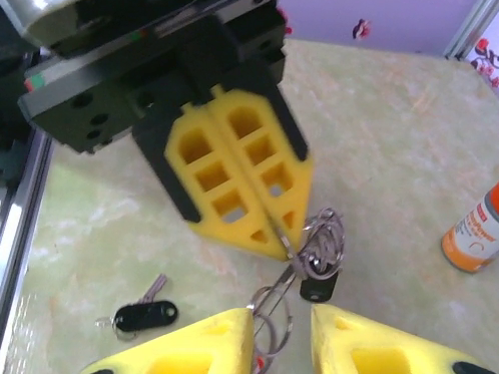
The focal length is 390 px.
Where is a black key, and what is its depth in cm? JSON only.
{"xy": [135, 317], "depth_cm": 30.5}
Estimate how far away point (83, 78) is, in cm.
12.4
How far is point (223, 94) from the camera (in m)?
0.132
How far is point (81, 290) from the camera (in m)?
0.317
